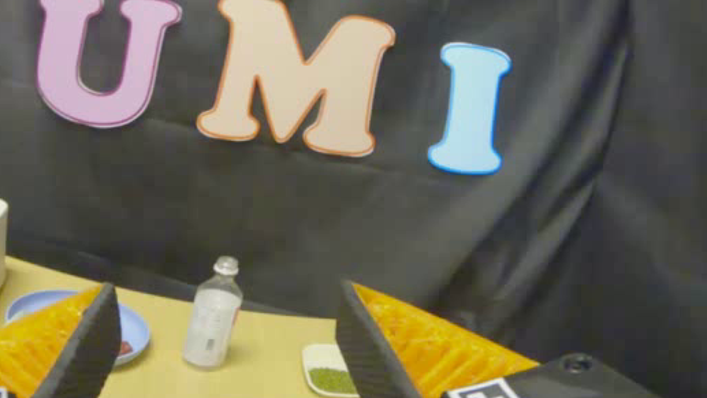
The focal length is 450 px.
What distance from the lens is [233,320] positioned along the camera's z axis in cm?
55.4

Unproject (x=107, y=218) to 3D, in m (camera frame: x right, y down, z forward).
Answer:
(-0.483, 0.061, 0.801)

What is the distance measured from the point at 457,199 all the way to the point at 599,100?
50.2 cm

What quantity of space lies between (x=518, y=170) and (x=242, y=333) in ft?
2.254

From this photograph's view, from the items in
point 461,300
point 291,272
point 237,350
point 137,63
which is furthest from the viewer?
point 461,300

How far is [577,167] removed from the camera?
1006 millimetres

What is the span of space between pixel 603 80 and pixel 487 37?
1.253ft

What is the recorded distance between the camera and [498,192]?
3.172 ft

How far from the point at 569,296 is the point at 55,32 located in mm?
1388

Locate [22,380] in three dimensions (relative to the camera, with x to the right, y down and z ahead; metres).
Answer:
(-0.068, 0.053, 0.073)

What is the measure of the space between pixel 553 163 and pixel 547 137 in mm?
84

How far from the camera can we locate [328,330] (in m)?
0.786

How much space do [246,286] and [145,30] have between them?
0.631 metres

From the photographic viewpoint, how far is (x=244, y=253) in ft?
2.888

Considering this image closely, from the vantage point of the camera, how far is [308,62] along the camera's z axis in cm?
83.4

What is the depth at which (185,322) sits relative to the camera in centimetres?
67.4

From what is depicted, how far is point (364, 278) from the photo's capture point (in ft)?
3.083

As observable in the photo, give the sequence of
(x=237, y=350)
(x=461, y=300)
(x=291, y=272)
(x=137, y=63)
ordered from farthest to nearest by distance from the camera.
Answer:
(x=461, y=300) → (x=291, y=272) → (x=137, y=63) → (x=237, y=350)

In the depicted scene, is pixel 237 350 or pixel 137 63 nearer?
pixel 237 350

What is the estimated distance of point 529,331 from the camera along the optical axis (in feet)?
3.602

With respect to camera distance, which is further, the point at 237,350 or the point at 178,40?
the point at 178,40

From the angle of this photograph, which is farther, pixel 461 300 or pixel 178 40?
pixel 461 300

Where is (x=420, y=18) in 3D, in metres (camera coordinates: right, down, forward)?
(0.161, -0.428, 0.883)
